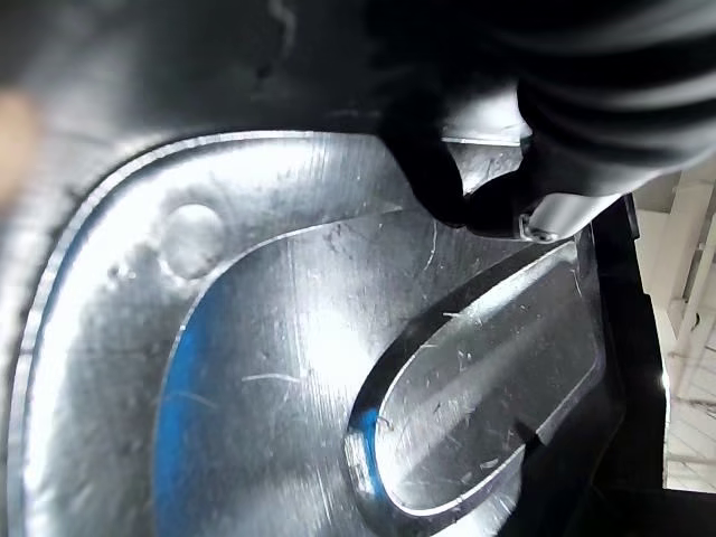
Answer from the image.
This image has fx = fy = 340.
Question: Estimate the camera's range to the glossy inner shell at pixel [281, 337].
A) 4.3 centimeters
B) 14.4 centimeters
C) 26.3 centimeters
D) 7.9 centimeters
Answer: D

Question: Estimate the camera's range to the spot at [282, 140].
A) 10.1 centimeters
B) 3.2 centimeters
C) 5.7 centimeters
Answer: A

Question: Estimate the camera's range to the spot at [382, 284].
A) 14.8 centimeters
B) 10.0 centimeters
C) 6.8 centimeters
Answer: B

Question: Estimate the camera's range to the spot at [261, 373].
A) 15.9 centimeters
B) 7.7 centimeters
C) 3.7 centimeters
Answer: B

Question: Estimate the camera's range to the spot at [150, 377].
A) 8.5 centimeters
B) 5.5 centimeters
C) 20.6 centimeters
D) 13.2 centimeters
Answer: A

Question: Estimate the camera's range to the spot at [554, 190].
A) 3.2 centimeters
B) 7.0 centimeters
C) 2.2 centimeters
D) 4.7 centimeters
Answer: B

